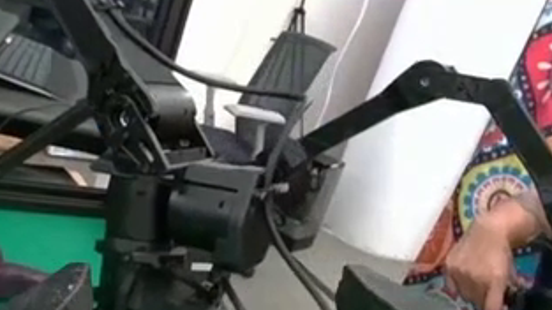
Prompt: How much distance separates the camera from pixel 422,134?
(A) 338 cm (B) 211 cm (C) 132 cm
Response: A

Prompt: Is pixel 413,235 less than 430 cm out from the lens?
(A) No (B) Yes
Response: B

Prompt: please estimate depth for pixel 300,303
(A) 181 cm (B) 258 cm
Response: B

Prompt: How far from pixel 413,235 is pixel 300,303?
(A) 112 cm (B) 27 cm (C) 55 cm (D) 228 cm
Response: A

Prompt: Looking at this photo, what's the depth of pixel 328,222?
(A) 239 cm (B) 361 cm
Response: B

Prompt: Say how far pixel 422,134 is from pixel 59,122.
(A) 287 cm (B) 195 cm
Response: A

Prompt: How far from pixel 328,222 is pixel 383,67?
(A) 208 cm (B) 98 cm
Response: B

